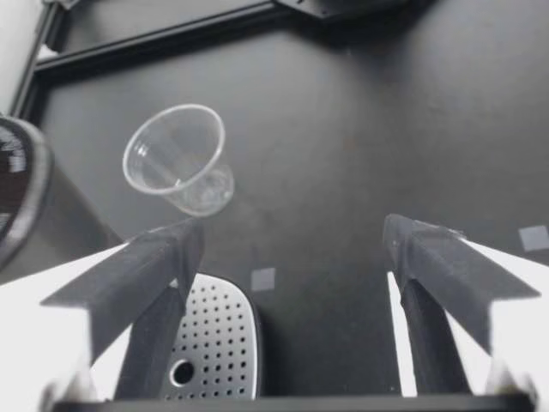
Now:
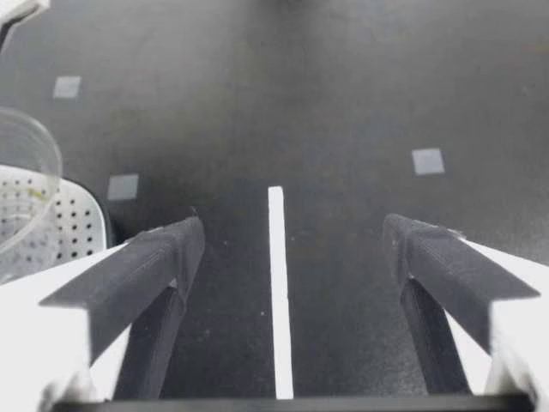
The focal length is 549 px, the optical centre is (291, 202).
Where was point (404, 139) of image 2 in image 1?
[509, 218]
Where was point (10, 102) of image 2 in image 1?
[168, 214]
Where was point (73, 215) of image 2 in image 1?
[227, 307]
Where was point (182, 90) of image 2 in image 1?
[305, 191]
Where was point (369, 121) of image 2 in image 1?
[474, 204]
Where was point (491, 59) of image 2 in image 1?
out of view
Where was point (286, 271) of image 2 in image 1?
[410, 348]
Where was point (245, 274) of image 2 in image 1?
[374, 352]
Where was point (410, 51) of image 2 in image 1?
[507, 136]
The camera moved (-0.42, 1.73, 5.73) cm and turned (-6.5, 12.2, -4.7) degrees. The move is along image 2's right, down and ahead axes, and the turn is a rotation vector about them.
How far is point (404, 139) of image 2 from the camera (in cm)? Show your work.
Match in image 1: (509, 218)
Lens distortion: small
Corrected for the turn = (509, 218) rotated by (6.5, -12.2, 4.7) degrees = (383, 169)
Shift in y = 169 − 139 = 30 px
Pixels from centre = 169 − 202 = -33 px
Depth = (focal length × move down − pixels from centre × move ahead) ÷ shift = (549 × 1.73 − (-33) × 5.73) ÷ 30 = (949.77 − (-189.09)) ÷ 30 = 1138.86 ÷ 30 = 38.0 cm
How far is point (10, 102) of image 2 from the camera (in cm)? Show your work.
Match in image 1: (168, 214)
Lens distortion: small
Corrected for the turn = (168, 214) rotated by (6.5, -12.2, 4.7) degrees = (38, 134)
Shift in y = 134 − 102 = 32 px
Pixels from centre = 134 − 202 = -68 px
Depth = (focal length × move down − pixels from centre × move ahead) ÷ shift = (549 × 1.73 − (-68) × 5.73) ÷ 32 = (949.77 − (-389.64)) ÷ 32 = 1339.41 ÷ 32 = 41.9 cm
